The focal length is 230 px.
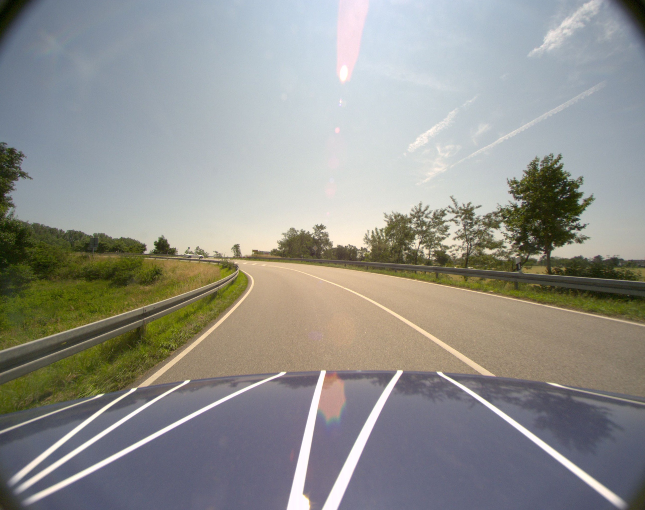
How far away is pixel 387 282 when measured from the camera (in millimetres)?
12136

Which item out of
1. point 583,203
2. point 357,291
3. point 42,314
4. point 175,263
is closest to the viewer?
point 357,291

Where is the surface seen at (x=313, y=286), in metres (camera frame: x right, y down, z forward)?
(-0.52, 1.48, 11.43)

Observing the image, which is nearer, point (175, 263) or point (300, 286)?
point (300, 286)

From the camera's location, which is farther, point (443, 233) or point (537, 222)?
point (443, 233)

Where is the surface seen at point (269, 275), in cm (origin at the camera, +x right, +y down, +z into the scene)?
(-442, 143, 1835)

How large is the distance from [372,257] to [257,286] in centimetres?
2075

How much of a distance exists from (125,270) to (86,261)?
15.4 meters

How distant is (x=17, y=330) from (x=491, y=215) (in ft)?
113

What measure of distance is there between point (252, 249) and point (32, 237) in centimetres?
2995

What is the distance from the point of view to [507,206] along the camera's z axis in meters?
12.2

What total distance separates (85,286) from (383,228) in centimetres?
4403

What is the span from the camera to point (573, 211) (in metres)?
10.1

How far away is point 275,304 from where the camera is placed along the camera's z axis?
780 centimetres

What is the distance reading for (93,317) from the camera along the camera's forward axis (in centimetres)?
1752

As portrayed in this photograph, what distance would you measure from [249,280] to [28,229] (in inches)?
1121

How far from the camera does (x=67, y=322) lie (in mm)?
17049

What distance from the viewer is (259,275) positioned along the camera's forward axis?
18133mm

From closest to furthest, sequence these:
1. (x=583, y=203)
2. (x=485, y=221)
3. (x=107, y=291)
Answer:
1. (x=583, y=203)
2. (x=485, y=221)
3. (x=107, y=291)

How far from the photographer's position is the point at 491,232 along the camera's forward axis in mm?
17590

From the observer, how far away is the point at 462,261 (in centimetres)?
1677

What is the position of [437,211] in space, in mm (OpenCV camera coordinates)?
(9446, -3812, 18738)
